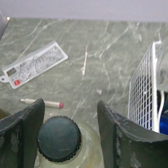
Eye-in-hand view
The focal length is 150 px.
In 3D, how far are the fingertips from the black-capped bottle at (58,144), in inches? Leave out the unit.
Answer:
2.0
